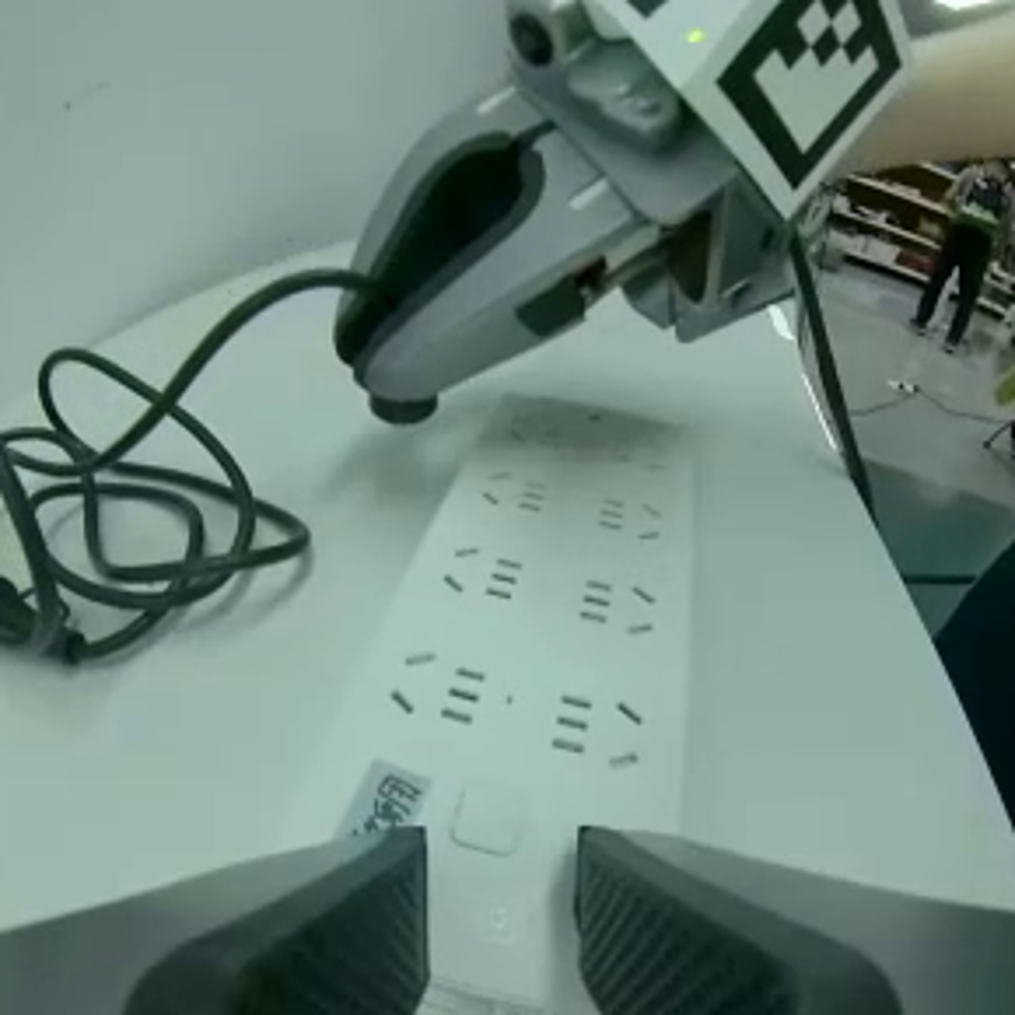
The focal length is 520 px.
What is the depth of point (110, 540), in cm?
19.5
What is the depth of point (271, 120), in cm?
41.3
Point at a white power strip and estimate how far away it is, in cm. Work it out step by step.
Location: (523, 687)
Opposite edges: (383, 630), (679, 772)
Apparent span = sqrt((679 - 383)^2 + (772 - 630)^2) = 328 px
Physical span ≈ 9.3 cm
Distance = focal length * physical span / apparent span = 520 * 9.3 / 328 = 14.7 cm
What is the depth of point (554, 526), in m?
0.179
